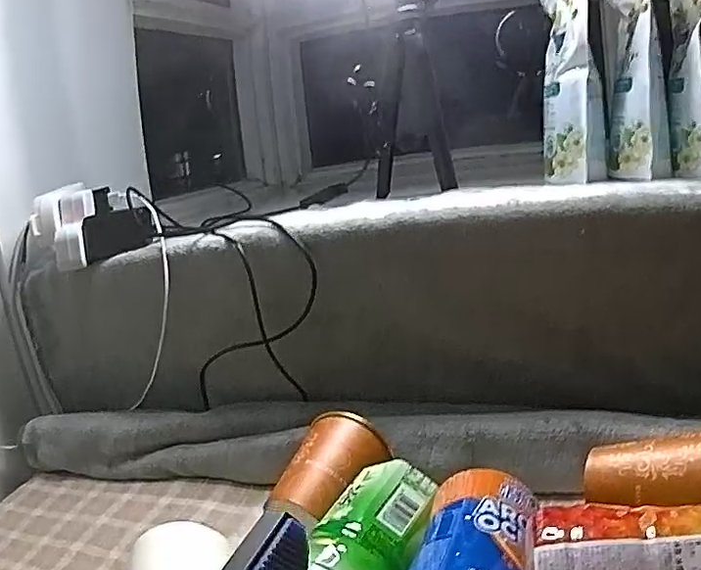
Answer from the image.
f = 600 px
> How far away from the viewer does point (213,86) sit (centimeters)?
118.4 cm.
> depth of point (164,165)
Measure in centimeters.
103.9 cm.
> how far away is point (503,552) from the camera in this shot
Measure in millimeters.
264 mm.
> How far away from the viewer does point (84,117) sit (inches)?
30.1 in.
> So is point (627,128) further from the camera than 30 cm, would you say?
Yes.
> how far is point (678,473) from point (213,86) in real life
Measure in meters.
1.138 m.
